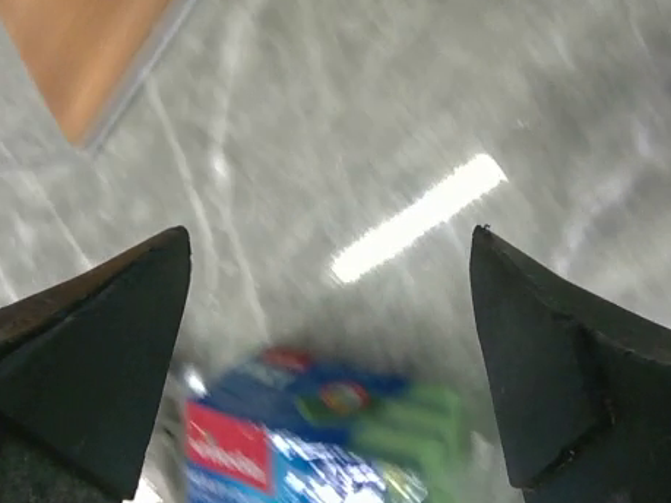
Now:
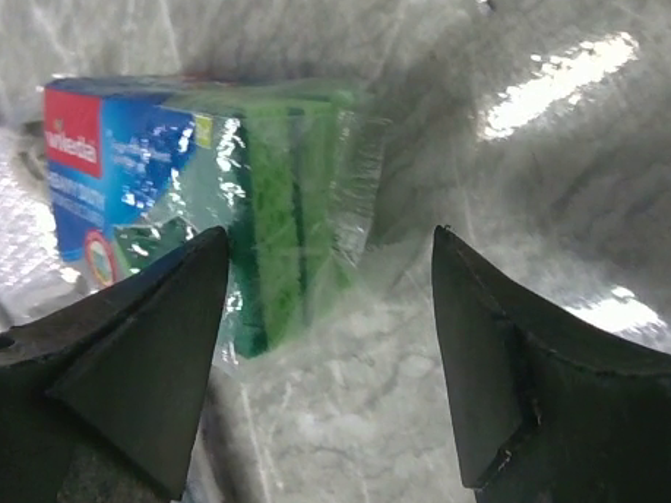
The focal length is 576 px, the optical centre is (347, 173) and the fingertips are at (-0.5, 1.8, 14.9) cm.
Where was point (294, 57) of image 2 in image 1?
[398, 359]
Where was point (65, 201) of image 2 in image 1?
[210, 500]
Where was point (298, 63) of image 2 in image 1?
[403, 364]
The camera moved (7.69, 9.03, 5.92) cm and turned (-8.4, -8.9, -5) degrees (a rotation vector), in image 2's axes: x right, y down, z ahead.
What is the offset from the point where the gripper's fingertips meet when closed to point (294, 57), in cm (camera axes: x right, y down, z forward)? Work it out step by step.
Match in image 1: (398, 359)
Lens distortion: small
Without the rotation = (398, 359) rotated by (8.4, 8.9, 5) degrees = (474, 280)
Shift in y = 280 - 57 = 223 px
Pixels from centre = 280 - 173 = 107 px
Depth = (focal length × move down - pixels from centre × move ahead) / shift = (576 × 9.03 - 107 × 5.92) / 223 = (5201.28 - 633.44) / 223 = 4567.84 / 223 = 20.5 cm
Right of the camera = (x - centre x) × depth / focal length = (294 - 347) × 20.5 / 576 = -1.9 cm
Down from the camera = (y - centre y) × depth / focal length = (57 - 173) × 20.5 / 576 = -4.1 cm
Offset = (right, down, depth) - fingertips = (-1.9, -4.1, 20.5) - (-0.5, 1.8, 14.9) = (-1.4, -5.9, 5.6) cm
Between the fingers? no
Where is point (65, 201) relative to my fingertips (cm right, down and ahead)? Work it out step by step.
Match in image 1: (210, 500)
Lens distortion: small
Without the rotation = (210, 500) rotated by (8.4, 8.9, 5) degrees = (286, 381)
Shift in x = 286 - 65 = 221 px
Pixels from centre = 286 - 347 = -61 px
Depth = (focal length × move right - pixels from centre × move ahead) / shift = (576 × 7.69 - (-61) × 5.92) / 221 = (4429.44 - (-361.12)) / 221 = 4790.56 / 221 = 21.7 cm
Right of the camera = (x - centre x) × depth / focal length = (65 - 347) × 21.7 / 576 = -10.6 cm
Down from the camera = (y - centre y) × depth / focal length = (201 - 173) × 21.7 / 576 = 1.1 cm
Offset = (right, down, depth) - fingertips = (-10.6, 1.1, 21.7) - (-0.5, 1.8, 14.9) = (-10.1, -0.7, 6.8) cm
Between the fingers? no
